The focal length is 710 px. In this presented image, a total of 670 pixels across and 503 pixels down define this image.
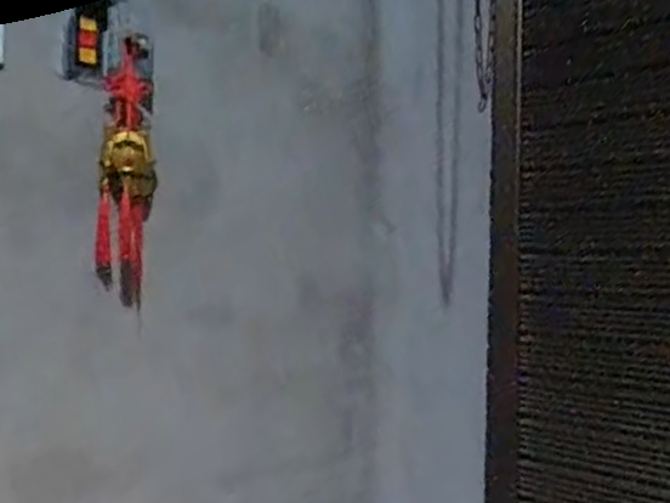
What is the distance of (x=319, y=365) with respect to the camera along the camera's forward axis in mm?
1238

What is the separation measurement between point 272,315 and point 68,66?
19.84 inches

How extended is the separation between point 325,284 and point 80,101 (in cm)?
51.3

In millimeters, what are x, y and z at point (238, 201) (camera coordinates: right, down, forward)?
(-155, -81, 1149)

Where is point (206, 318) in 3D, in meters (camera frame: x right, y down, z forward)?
(-0.202, 0.106, 1.129)

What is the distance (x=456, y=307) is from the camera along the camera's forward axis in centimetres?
154.5

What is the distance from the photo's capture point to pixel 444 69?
1.469m

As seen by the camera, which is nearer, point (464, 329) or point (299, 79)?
point (299, 79)

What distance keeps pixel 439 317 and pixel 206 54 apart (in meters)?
0.748

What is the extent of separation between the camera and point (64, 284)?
90.4 cm

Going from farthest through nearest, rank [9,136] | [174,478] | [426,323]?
[426,323], [174,478], [9,136]

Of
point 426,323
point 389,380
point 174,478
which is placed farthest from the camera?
point 426,323

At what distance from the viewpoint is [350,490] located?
1291 mm

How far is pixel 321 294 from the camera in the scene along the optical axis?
4.047ft

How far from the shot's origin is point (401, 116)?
145.9 cm

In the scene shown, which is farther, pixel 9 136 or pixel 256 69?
pixel 256 69

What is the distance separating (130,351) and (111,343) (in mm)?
34

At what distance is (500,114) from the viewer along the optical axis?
1.448 m

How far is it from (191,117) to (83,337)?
373mm

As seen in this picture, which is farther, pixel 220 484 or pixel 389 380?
pixel 389 380

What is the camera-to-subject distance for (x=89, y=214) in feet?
3.007

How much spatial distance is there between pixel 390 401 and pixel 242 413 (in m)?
0.325

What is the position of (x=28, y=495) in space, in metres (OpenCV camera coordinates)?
(-0.376, 0.298, 0.876)
